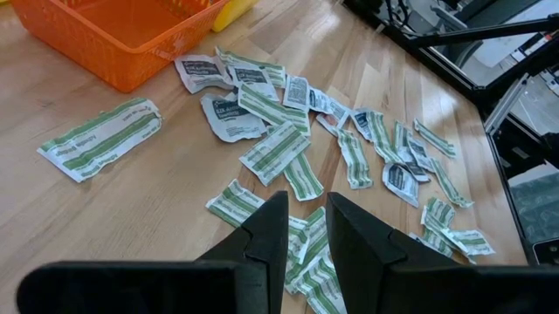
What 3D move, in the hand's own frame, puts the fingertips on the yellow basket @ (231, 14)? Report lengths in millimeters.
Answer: 70 millimeters to the left, then 103 millimeters up, then 274 millimeters forward
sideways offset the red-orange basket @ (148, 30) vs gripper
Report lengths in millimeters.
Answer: 142 millimeters to the left
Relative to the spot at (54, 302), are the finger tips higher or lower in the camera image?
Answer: higher
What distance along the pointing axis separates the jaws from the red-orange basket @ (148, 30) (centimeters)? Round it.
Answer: approximately 21 centimeters
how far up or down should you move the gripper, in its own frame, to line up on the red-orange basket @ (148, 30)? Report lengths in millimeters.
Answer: 81 millimeters up
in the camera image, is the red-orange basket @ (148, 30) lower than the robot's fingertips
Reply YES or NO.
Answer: NO
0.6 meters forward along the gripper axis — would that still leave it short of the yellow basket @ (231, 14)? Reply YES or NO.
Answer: NO
